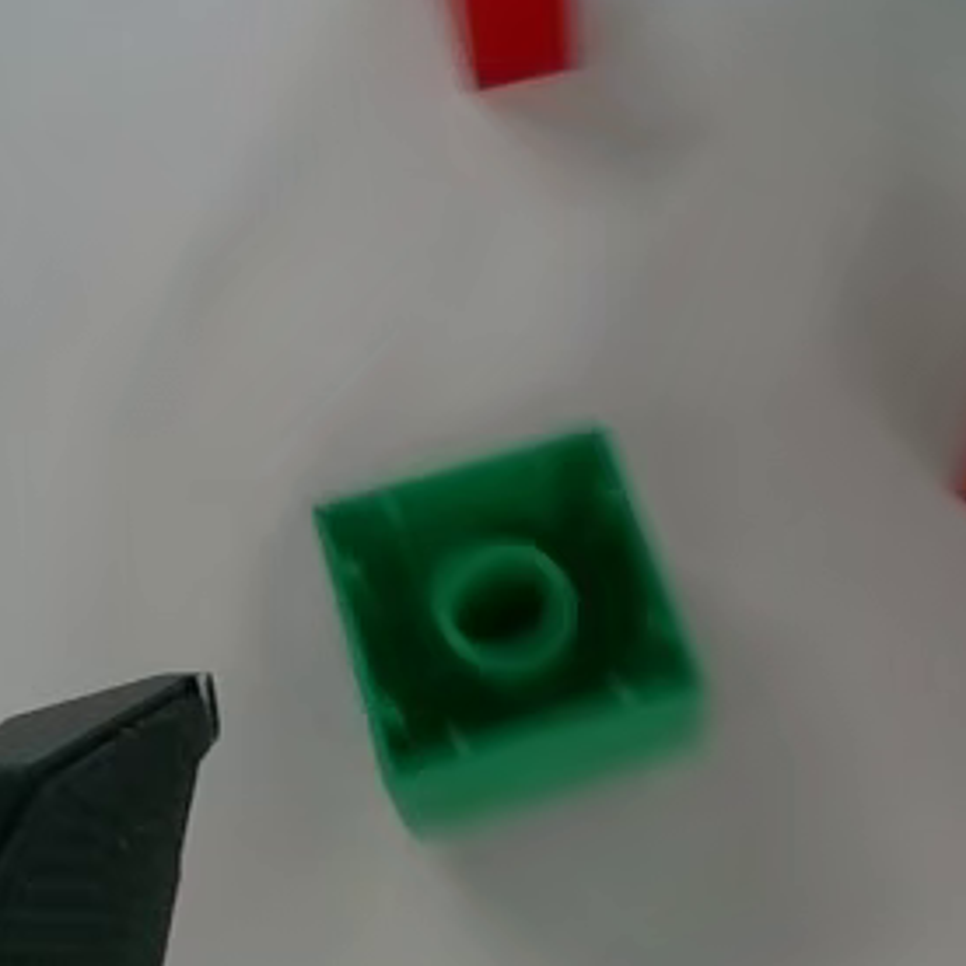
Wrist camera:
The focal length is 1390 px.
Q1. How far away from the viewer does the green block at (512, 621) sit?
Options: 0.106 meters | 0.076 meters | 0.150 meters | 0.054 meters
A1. 0.150 meters

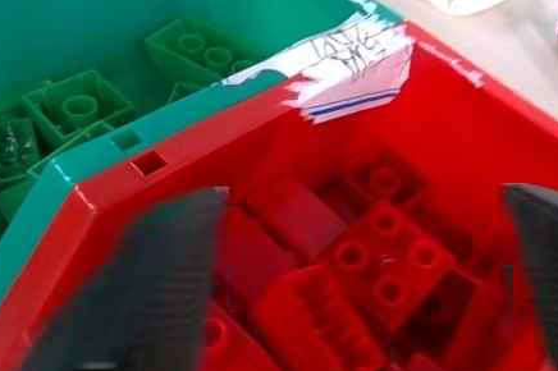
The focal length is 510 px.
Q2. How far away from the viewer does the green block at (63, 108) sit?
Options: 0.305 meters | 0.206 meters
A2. 0.206 meters

